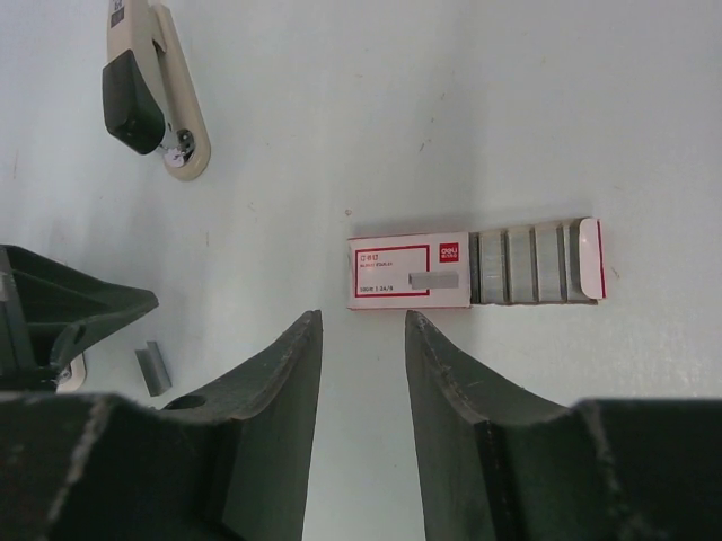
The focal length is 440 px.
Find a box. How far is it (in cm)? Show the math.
Position in the image: (408, 273)
Edges: (350, 272), (469, 269)
Span in pixels = √((469 − 350)² + (272 − 269)²) = 119 px
Physical span ≈ 6.5 cm
Depth = focal length × physical span ÷ span in pixels = 440 × 6.5 ÷ 119 = 24.0 cm
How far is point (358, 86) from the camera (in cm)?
27.1
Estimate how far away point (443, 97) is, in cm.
24.9
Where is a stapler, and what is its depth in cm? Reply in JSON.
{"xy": [152, 96], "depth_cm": 27.6}
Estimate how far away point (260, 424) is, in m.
0.065
